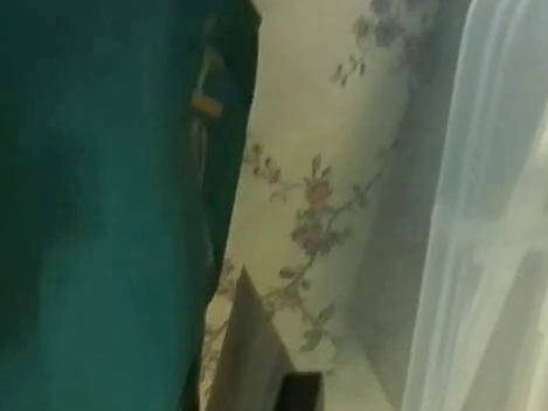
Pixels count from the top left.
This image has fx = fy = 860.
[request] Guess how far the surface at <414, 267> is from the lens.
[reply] 49 centimetres
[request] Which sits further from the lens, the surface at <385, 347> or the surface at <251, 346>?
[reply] the surface at <385, 347>
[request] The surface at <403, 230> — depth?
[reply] 48 centimetres
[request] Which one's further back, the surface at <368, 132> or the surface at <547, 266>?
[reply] the surface at <368, 132>
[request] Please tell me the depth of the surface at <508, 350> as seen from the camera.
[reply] 37 centimetres
